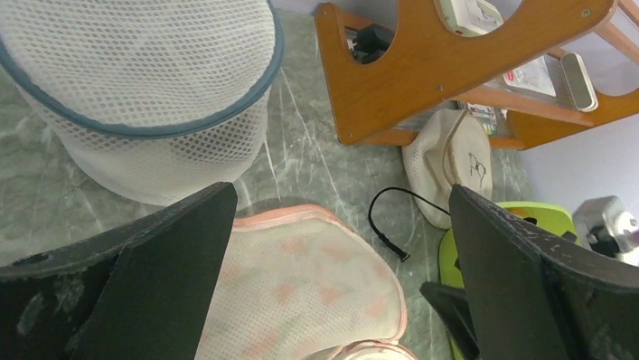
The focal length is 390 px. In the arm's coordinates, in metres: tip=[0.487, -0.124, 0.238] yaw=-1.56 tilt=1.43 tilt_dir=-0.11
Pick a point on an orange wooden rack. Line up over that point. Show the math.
Orange wooden rack: pixel (481, 42)
Where the gripper would land: (161, 271)
Offset right in the picture: about 0.162 m
Offset up in the picture: about 0.186 m
Picture right, in the arm's axes = (cos(yaw), sin(yaw)) = (cos(-1.56), sin(-1.56)) = (0.011, -1.000)
Picture up, in the arm's axes = (-sin(yaw), cos(yaw)) = (1.000, 0.011)
Move = offset right * picture right + offset up * picture up = 0.162 * (0.011, -1.000) + 0.186 * (1.000, 0.011) = (0.188, -0.160) m
Goal = tip + move = (0.487, -0.124) + (0.188, -0.160) = (0.675, -0.284) m
Length of the move = sqrt(0.188^2 + (-0.160)^2) = 0.247 m
Lined up already (within 0.02 m)? 0.247 >= 0.02, so no
